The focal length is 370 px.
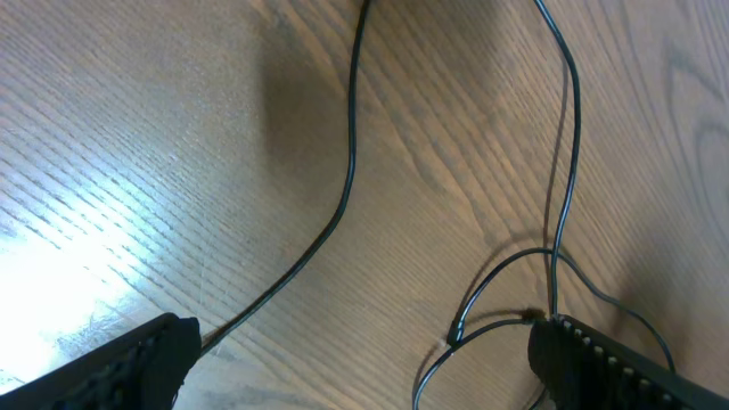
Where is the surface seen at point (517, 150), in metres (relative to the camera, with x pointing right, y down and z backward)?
(0.123, -0.045, -0.302)

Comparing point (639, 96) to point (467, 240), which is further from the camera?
point (639, 96)

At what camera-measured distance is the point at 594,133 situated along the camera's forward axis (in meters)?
0.33

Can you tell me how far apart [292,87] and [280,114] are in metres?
0.02

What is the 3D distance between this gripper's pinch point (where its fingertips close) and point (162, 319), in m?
0.05

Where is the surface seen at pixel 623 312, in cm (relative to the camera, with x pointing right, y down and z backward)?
(27.7, 11.5, -39.6)

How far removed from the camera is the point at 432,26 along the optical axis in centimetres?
25.4

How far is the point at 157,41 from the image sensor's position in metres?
0.20

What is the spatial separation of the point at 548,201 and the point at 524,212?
2.7 centimetres

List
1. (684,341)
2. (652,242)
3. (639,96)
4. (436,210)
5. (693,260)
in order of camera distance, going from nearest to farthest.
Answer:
(436,210), (639,96), (652,242), (693,260), (684,341)

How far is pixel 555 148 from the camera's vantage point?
0.32 meters

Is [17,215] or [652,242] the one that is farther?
[652,242]

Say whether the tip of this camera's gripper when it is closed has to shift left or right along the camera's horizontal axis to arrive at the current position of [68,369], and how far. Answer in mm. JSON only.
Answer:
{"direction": "left", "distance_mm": 51}

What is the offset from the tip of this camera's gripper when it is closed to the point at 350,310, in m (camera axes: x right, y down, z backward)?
(-0.012, 0.045, -0.183)

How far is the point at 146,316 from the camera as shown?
0.23 m

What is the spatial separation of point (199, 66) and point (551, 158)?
27.8 centimetres

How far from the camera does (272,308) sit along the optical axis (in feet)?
0.84

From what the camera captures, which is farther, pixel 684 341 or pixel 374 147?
pixel 684 341

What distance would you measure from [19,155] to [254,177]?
0.387 ft

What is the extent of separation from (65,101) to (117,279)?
102 mm

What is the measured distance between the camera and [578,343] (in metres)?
0.08

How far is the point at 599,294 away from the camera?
374 millimetres

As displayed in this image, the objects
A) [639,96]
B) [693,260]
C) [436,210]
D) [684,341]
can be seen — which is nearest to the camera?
[436,210]

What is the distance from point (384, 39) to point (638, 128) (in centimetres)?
26.7

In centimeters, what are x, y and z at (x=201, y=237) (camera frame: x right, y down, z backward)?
(-10.4, 2.0, -23.0)

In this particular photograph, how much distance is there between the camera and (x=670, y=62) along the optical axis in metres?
0.34

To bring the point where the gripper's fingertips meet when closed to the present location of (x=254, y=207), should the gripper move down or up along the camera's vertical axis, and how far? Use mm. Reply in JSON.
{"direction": "up", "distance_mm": 33}
